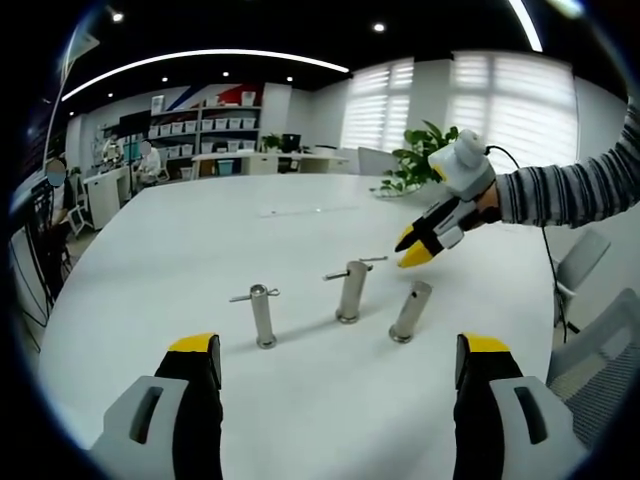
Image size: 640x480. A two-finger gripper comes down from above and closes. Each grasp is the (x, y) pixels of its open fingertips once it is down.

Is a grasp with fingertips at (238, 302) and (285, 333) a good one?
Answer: Yes

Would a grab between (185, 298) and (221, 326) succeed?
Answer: No

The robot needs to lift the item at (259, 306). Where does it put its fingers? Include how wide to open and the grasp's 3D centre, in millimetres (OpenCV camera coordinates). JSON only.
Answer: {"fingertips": [[213, 314], [301, 316]], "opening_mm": 77, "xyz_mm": [-64, 60, 161]}

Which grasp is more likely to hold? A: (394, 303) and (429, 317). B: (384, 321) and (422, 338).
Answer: A

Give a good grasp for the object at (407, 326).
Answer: [[385, 302], [437, 319]]

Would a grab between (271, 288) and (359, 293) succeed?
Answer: No

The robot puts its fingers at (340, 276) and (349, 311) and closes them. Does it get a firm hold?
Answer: Yes

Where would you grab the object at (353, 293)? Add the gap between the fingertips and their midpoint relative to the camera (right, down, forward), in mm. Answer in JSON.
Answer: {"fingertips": [[338, 283], [368, 296]], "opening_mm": 34, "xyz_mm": [20, 45, 207]}

